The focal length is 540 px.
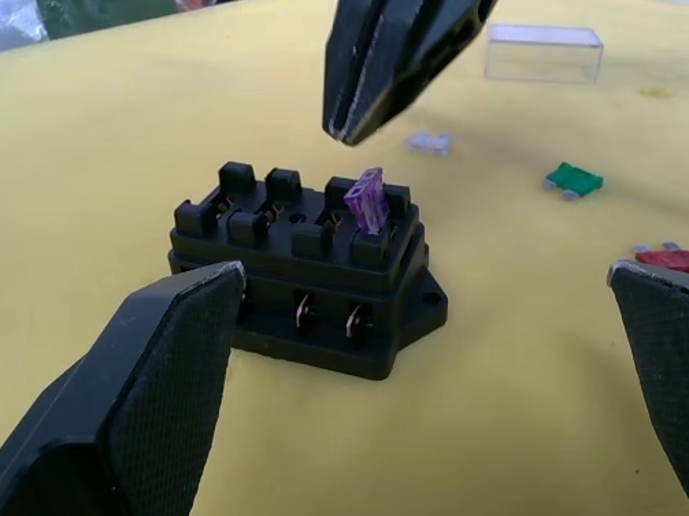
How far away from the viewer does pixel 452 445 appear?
0.12m

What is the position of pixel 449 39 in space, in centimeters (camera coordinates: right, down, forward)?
(2.3, -4.8, 11.4)

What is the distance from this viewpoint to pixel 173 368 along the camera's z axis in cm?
7.2

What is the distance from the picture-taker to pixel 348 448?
12.1 centimetres

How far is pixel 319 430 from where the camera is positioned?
126 mm

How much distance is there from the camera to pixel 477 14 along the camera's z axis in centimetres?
11.1

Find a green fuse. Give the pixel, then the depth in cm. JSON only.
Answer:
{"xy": [575, 179], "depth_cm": 20.5}

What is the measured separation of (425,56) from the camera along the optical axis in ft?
0.37

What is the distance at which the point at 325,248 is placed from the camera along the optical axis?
0.14m

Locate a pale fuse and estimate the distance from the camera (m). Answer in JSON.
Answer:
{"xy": [429, 143], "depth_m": 0.238}

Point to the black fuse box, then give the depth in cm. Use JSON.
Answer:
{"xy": [300, 271], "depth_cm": 13.9}

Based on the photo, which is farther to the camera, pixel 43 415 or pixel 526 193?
pixel 526 193

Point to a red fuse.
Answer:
[670,260]

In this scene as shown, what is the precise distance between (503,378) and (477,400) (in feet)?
0.03

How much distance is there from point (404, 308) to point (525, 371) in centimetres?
3.5

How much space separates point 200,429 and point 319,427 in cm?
5.0

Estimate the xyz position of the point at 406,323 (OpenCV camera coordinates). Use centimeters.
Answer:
(1.7, 1.7, 14.3)

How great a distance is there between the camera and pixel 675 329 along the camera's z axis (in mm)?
79

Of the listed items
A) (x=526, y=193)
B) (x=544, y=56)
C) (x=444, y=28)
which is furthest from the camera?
(x=544, y=56)

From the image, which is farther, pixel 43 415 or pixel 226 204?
pixel 226 204

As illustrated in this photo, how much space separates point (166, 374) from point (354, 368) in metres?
0.07

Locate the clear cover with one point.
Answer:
(544, 54)
